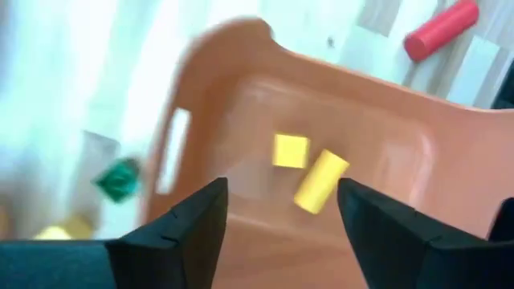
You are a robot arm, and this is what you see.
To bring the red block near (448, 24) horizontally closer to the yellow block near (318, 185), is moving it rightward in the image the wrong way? yes
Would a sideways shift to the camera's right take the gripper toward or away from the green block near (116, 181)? away from
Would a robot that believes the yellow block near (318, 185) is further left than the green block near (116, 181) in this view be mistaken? yes
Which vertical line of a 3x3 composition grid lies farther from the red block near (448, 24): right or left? left
